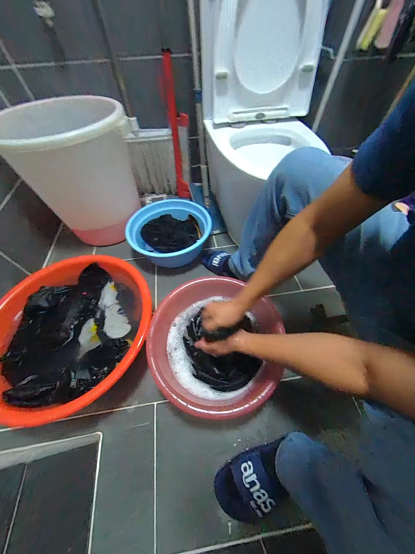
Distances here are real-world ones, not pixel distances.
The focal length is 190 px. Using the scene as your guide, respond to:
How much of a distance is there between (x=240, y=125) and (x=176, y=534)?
52.17 inches

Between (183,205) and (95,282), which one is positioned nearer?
(95,282)

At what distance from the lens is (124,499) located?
1.626 ft

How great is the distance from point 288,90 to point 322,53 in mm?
148

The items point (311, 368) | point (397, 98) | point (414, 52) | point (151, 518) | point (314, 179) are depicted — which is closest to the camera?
point (311, 368)

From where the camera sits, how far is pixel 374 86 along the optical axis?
78.1 cm

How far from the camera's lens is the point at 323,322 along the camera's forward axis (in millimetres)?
712

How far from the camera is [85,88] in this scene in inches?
40.69

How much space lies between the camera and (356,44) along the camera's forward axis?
0.688 m

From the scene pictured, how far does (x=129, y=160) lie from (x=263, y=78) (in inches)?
31.80

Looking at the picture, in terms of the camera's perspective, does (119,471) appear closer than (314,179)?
No

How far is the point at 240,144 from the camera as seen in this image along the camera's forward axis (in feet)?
2.780

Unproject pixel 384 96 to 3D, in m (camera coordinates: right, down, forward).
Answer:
(0.739, -0.753, 0.806)

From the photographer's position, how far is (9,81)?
2.886ft

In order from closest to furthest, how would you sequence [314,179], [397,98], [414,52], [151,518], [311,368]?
1. [311,368]
2. [314,179]
3. [151,518]
4. [414,52]
5. [397,98]

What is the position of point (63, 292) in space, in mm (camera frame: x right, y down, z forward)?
(-527, 56, 706)

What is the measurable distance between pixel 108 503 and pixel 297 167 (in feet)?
3.036

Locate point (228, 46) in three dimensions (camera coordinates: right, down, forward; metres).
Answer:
(0.090, -0.986, 0.827)

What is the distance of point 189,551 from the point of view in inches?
17.35

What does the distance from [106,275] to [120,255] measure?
1.193 ft

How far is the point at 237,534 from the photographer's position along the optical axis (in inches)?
17.54

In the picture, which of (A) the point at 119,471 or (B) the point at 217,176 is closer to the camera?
(A) the point at 119,471

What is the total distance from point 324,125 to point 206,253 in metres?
0.778
